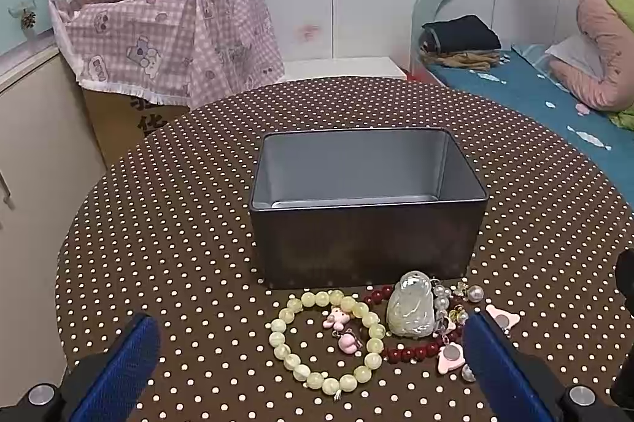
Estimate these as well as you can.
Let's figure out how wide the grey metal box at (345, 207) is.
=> Roughly 14.0 cm.
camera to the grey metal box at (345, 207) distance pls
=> It's roughly 21.2 cm from the lens.
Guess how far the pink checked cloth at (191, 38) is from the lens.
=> 89.5 cm or so.
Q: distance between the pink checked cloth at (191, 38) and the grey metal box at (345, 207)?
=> 88.7 cm
